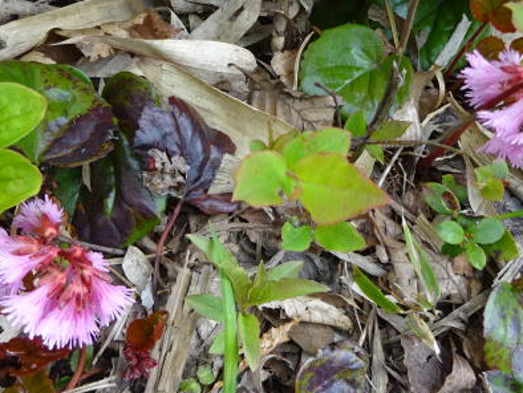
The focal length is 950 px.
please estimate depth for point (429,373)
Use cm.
36.5cm
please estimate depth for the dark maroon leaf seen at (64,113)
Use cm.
32.1cm
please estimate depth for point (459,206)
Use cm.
38.0cm
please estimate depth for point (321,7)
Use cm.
38.9cm
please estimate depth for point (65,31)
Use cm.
36.7cm
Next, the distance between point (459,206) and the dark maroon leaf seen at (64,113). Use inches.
6.4in
